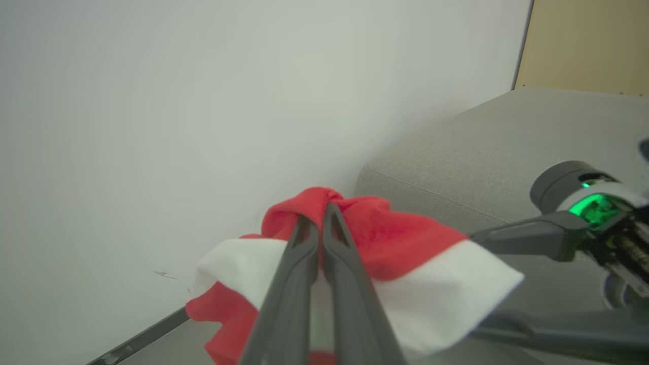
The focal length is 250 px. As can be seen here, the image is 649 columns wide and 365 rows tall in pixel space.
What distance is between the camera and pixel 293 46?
1.973 feet

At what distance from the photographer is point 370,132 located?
2.890 feet

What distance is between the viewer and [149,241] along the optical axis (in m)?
0.55

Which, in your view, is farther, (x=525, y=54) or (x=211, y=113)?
(x=525, y=54)

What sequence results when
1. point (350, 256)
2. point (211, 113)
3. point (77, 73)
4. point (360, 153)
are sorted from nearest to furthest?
1. point (350, 256)
2. point (77, 73)
3. point (211, 113)
4. point (360, 153)

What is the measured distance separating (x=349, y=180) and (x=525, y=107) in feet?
1.96

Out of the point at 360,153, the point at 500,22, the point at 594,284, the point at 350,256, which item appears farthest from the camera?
the point at 500,22

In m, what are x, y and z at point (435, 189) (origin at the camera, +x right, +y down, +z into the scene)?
(0.220, 0.025, 0.483)

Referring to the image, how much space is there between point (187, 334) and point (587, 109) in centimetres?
127.5

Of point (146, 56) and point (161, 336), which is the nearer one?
point (146, 56)

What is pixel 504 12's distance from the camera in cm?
114.9

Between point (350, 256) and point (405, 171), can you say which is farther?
point (405, 171)

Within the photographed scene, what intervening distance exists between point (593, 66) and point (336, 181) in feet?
5.08

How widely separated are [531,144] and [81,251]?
3.187ft

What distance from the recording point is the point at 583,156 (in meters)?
0.45

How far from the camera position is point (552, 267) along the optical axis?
33.8cm

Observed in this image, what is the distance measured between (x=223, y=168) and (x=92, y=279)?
0.36 meters

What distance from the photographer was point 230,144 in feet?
1.95

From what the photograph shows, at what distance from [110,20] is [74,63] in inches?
3.62

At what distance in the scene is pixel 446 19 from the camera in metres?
0.89

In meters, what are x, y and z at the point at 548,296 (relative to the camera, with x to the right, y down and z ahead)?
(0.331, 0.176, 0.345)

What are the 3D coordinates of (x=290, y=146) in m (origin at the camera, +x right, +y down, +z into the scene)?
(-0.094, -0.085, 0.701)

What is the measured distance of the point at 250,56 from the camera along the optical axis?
1.806ft
